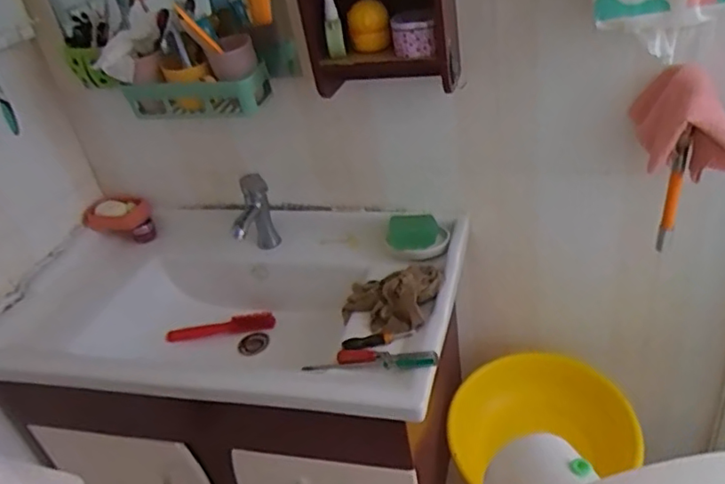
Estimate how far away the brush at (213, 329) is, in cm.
121.4
